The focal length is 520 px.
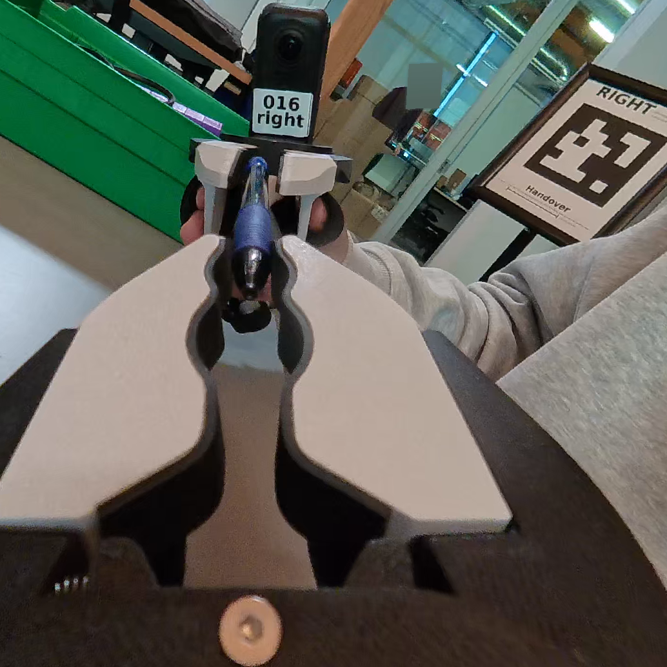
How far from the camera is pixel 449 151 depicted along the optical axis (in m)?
4.080

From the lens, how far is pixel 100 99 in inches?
14.77

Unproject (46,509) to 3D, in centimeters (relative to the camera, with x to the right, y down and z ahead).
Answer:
(-3.7, 2.2, 6.3)

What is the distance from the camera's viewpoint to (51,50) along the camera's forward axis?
1.156ft

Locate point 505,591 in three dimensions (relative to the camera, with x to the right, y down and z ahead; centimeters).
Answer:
(1.7, 2.7, 6.3)

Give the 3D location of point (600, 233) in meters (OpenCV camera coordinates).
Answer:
(0.411, -0.169, 0.891)

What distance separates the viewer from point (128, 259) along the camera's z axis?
37.0 cm

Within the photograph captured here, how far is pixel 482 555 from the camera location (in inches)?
2.62

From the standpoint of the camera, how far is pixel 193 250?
0.370 ft

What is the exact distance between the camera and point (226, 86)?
1759 millimetres

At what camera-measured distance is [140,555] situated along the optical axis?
60mm

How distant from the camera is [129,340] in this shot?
0.288 ft
